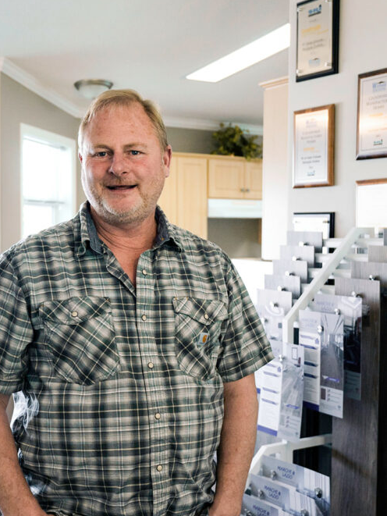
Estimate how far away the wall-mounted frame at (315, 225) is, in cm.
202.7
